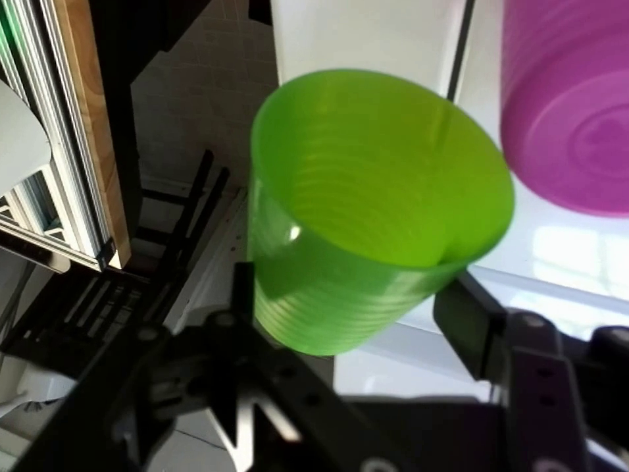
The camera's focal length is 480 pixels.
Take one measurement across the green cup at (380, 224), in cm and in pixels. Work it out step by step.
Actual size ~ 8.3 cm
Edge pixels: (378, 331), (383, 73)
Size in the image = sqrt((383 - 378)**2 + (331 - 73)**2) = 258 px
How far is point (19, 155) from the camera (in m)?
0.443
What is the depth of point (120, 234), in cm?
67.5
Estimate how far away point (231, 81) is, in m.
1.491
